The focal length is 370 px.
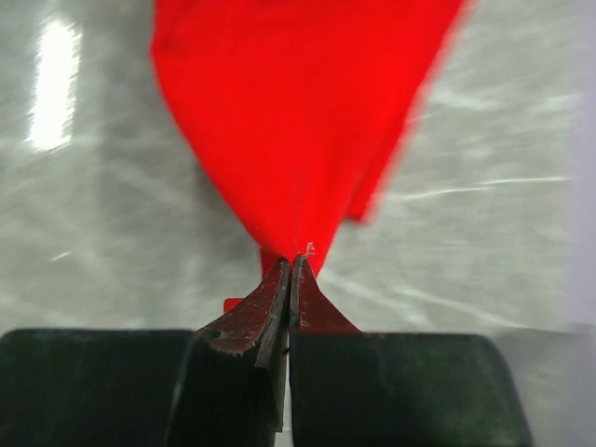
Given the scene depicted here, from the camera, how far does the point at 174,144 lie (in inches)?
12.56

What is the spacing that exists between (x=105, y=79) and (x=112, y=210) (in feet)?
0.353

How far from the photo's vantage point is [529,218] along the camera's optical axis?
0.510 m

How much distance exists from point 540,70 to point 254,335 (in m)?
0.614

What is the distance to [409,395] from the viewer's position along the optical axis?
0.030 m

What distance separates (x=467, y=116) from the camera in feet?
1.511

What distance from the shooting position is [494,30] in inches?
18.97

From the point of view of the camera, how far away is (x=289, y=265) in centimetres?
13.5

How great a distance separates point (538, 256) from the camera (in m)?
0.518

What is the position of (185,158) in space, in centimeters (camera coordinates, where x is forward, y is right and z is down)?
(32.3, -10.5, -5.5)

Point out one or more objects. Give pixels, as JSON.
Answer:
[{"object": "shirt", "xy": [298, 111]}]

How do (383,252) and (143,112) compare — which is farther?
(383,252)

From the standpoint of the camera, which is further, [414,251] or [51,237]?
[414,251]

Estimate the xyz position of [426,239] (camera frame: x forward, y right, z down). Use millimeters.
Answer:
(434, 145, 22)

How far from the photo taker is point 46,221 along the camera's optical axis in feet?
0.920

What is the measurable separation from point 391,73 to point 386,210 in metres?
0.144

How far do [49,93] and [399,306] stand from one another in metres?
0.390

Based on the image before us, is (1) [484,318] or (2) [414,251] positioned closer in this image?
(2) [414,251]
